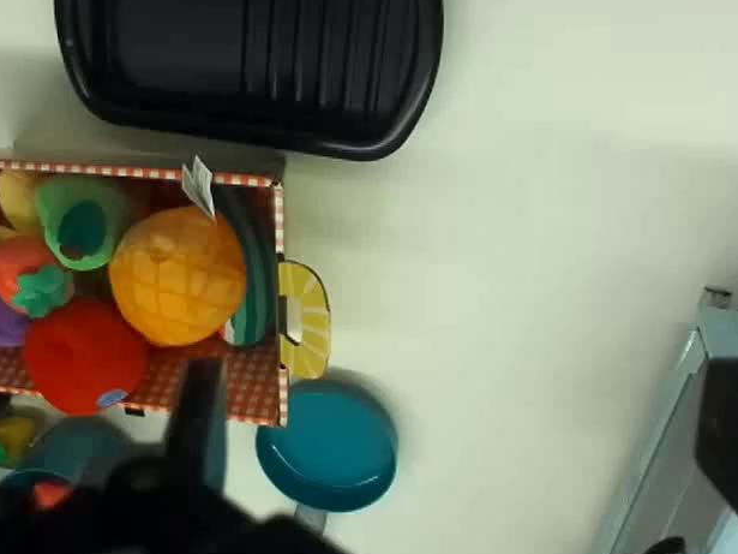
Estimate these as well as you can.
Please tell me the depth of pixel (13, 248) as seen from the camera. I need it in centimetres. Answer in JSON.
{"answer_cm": 54.9}

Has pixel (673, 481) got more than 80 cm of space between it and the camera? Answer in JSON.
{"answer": false}

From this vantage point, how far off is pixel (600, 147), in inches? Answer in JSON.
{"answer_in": 23.0}

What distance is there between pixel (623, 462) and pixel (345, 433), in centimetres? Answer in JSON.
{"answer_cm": 21.1}

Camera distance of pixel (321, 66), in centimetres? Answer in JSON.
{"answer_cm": 58.6}

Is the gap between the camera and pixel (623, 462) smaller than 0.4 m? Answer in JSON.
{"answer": false}

